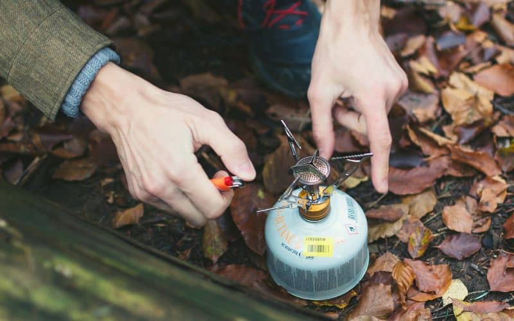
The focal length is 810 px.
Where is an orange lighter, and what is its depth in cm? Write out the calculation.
Position in the image: (227, 183)
Edge pixels: (211, 181), (244, 182)
Size in pixels = sqrt((244 - 211)^2 + (182 - 181)^2) = 33 px
Actual size ≈ 3.5 cm
Distance = focal length * actual size / size in pixels = 810 * 3.5 / 33 = 85.9 cm
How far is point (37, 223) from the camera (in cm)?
74.8
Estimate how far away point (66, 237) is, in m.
0.739
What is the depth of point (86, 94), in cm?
85.9
